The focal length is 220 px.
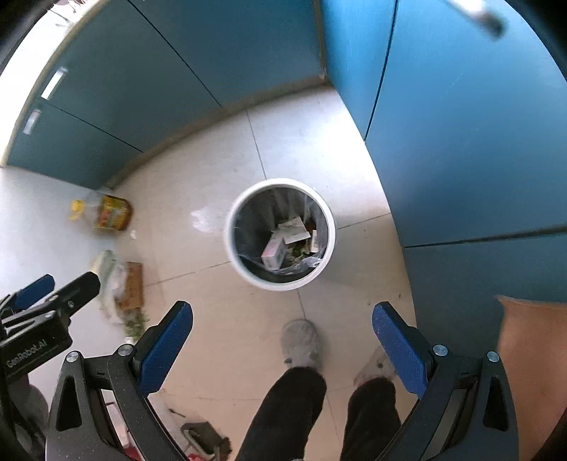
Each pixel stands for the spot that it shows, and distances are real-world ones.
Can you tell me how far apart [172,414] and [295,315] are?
3.225ft

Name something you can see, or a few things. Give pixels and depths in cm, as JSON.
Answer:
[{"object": "pink-and-white carton", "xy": [273, 252], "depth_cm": 56.1}]

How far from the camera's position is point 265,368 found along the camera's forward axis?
0.727 metres

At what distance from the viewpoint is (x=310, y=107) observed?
702 millimetres

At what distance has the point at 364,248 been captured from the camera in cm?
66.0

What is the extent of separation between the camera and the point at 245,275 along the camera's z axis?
487 mm

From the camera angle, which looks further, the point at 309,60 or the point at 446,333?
the point at 309,60

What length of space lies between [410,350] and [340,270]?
62.2cm

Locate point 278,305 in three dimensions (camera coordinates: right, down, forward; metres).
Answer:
(-0.016, 0.214, 0.722)

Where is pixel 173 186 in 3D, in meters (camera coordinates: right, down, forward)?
(-0.460, -0.238, 0.820)

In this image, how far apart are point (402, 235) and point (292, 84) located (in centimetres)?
67.0

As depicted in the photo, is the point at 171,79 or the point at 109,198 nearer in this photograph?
the point at 171,79

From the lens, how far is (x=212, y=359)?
0.767 metres

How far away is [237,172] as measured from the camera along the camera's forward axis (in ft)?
2.497

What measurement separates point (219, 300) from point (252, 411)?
52.6 cm

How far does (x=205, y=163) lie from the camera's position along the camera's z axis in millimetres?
792

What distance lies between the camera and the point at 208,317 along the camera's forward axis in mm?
772

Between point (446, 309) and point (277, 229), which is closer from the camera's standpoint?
point (446, 309)
